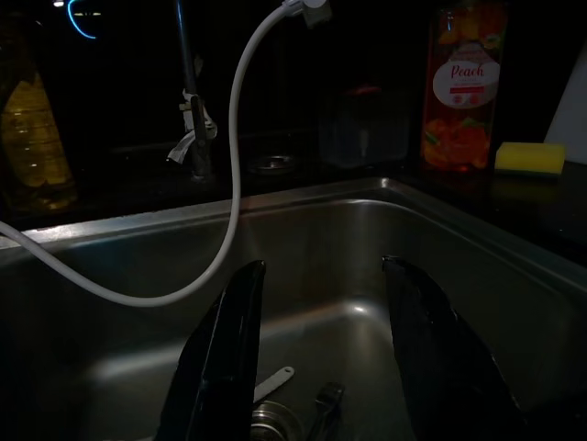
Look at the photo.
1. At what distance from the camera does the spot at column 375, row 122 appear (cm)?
53.6 cm
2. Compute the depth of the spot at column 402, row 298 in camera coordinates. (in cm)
9.5 cm
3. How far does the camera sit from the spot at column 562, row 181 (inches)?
17.5 in
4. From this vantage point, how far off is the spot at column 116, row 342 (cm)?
47.3 cm
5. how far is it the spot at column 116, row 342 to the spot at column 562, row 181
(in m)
0.589 m
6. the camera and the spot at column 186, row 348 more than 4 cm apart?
Yes
